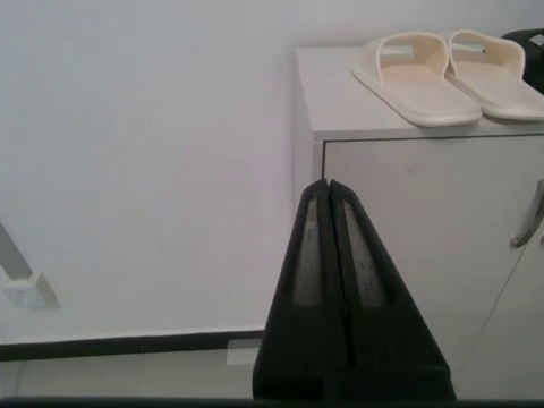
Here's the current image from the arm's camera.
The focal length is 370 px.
* **lens-to-spot at (448, 91) distance:** 25 cm
* **lens-to-spot at (40, 316) distance:** 64 cm
* **lens-to-spot at (349, 162) distance:** 24 cm
